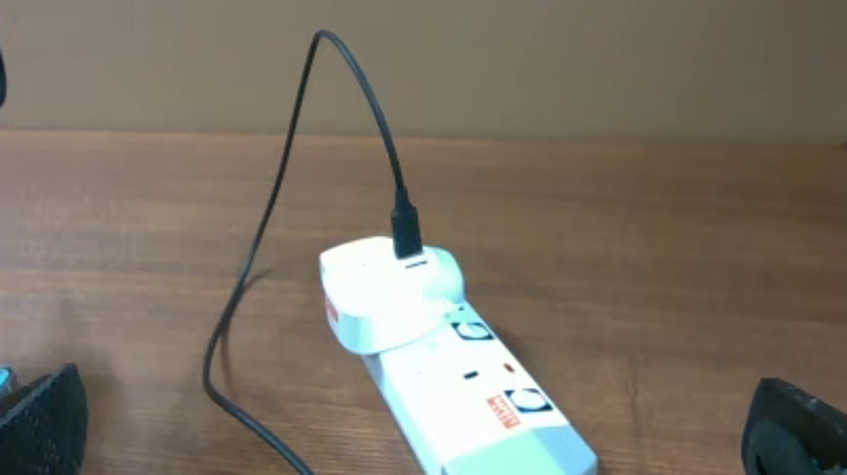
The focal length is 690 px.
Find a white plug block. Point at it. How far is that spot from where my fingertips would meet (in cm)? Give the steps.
Where the fingertips would meet: pixel (414, 410), depth ≈ 9.5 cm
White plug block: pixel (391, 296), depth ≈ 33.6 cm
Ahead = object depth − fingertip depth = 33.6 − 9.5 = 24.1 cm
Right of the fingertips ≈ -1.2 cm
Down from the fingertips ≈ 3.3 cm
Straight-line distance = √(ahead² + right² + down²) = √(24.1² + (-1.2)² + 3.3²) = 24.4 cm
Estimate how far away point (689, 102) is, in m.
0.62
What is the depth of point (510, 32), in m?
0.60
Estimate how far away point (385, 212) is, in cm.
52.5
